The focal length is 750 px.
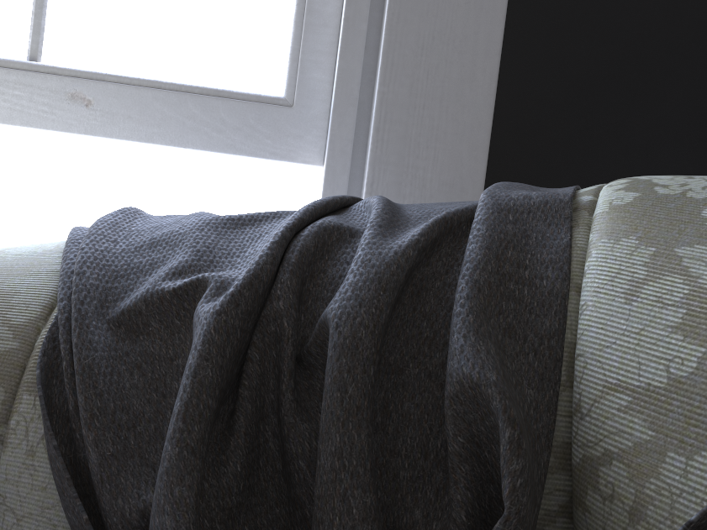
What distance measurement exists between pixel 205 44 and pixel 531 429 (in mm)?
942

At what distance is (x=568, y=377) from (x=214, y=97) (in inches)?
33.6

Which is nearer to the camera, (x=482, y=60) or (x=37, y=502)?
(x=37, y=502)

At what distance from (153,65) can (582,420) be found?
3.18 ft

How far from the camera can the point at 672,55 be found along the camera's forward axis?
1.29 m

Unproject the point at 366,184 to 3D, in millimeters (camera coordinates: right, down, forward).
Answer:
(20, -119, 1106)

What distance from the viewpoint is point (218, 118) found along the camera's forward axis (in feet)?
3.83

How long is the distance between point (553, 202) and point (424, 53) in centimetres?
63

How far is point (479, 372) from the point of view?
429mm

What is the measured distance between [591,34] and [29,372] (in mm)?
1080

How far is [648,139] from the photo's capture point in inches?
50.6

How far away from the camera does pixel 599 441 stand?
1.37 ft

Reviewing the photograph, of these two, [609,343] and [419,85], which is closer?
[609,343]

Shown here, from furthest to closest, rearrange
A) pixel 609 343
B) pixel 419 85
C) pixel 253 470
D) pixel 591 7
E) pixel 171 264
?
1. pixel 591 7
2. pixel 419 85
3. pixel 171 264
4. pixel 253 470
5. pixel 609 343

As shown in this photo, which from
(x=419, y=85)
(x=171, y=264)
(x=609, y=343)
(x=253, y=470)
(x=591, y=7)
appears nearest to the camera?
(x=609, y=343)

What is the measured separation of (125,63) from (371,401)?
2.99 ft

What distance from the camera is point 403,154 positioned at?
1110mm

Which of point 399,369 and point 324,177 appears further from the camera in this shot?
point 324,177

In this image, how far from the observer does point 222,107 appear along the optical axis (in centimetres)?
117

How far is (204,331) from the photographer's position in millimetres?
482

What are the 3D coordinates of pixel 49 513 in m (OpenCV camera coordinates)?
(-0.21, 0.17, 0.50)

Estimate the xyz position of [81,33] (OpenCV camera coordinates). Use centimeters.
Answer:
(-43, -36, 118)

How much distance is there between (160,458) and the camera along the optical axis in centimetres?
48
